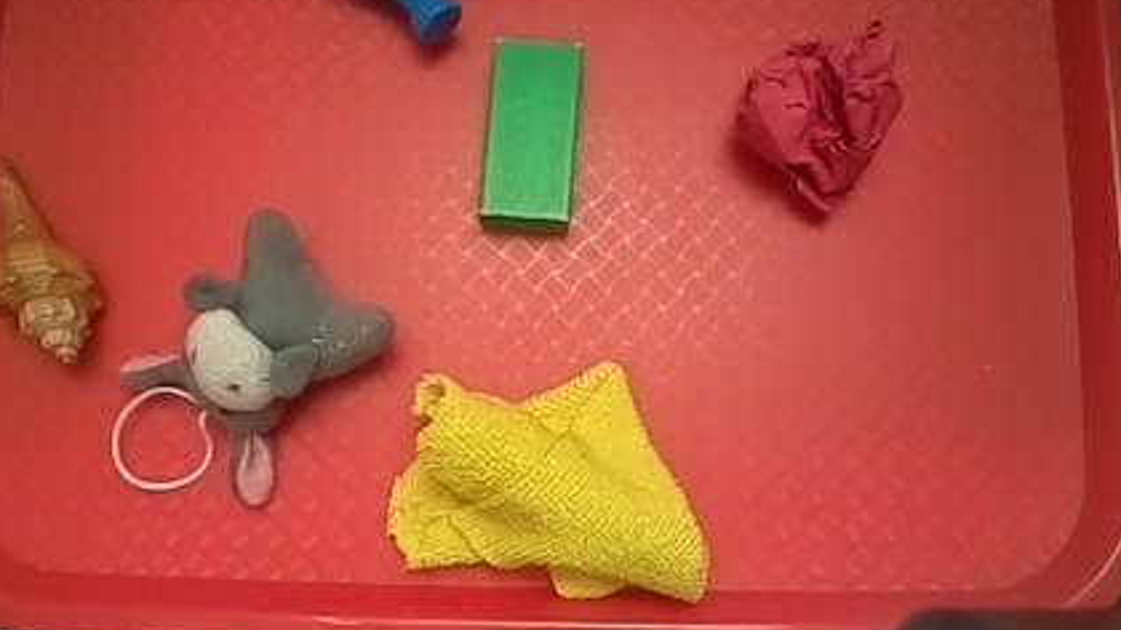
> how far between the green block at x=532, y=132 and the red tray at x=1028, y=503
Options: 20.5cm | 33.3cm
20.5cm
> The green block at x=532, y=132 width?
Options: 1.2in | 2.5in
1.2in
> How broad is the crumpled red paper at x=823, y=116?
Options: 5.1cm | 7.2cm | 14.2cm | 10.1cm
5.1cm
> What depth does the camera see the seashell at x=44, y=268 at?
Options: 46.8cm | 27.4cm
27.4cm
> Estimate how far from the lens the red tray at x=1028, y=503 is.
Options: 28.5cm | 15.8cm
28.5cm
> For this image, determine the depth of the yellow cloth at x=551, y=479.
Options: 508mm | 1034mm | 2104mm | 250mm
250mm
